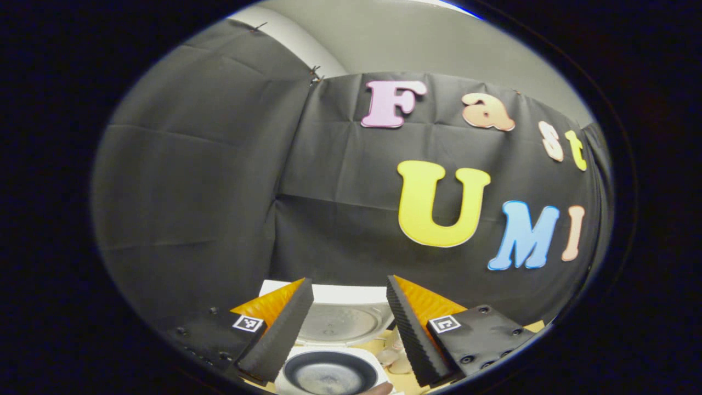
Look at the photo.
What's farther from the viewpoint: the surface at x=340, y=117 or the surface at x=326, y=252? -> The surface at x=340, y=117.
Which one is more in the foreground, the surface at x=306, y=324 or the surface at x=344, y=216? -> The surface at x=306, y=324.
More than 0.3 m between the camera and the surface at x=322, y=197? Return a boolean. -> True
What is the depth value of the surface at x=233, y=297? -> 0.527 m.
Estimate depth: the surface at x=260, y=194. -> 0.710 m.
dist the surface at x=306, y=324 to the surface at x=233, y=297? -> 0.545 m.
